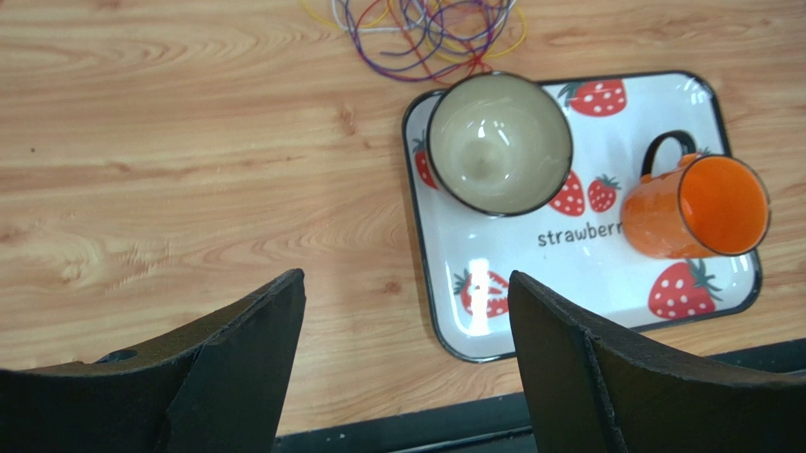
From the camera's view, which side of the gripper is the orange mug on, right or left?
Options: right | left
right
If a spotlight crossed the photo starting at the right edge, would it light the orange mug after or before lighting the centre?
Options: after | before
before
